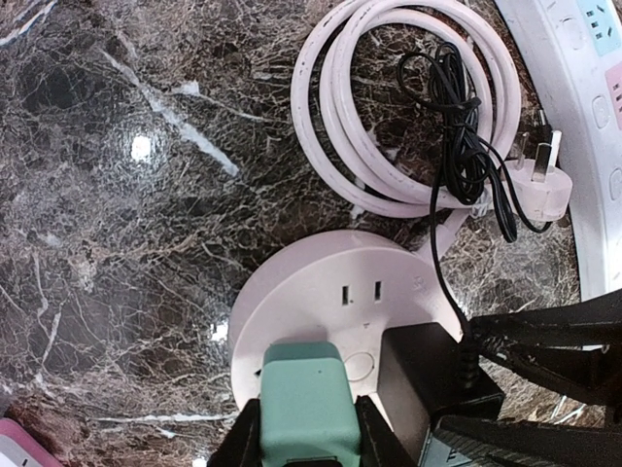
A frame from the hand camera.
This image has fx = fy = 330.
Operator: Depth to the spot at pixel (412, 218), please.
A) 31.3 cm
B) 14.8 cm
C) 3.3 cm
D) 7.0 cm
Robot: B
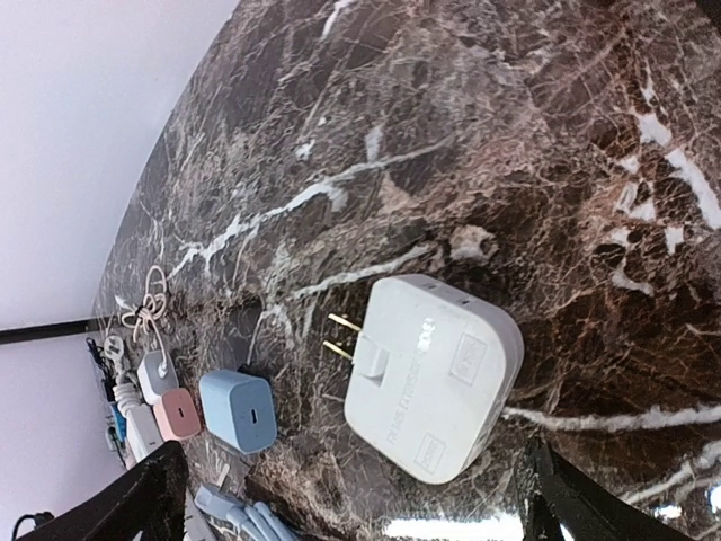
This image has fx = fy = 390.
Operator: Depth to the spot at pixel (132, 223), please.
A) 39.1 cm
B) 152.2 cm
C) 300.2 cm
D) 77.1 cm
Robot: A
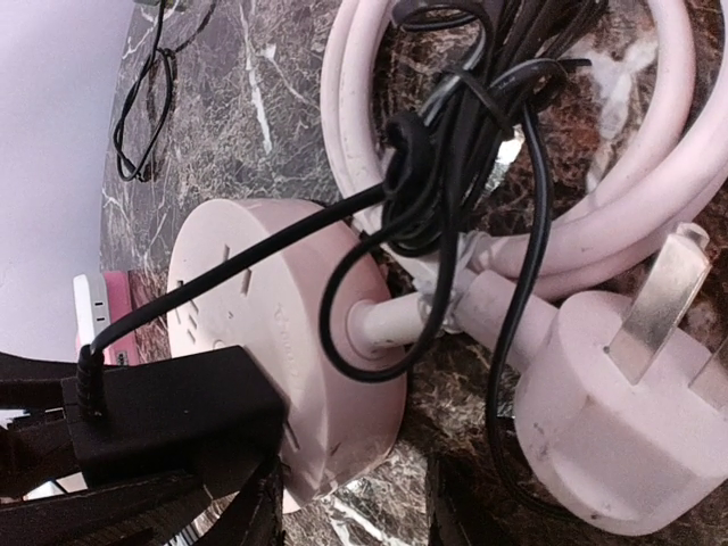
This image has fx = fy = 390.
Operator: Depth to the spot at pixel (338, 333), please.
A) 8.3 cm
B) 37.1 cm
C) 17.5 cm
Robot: A
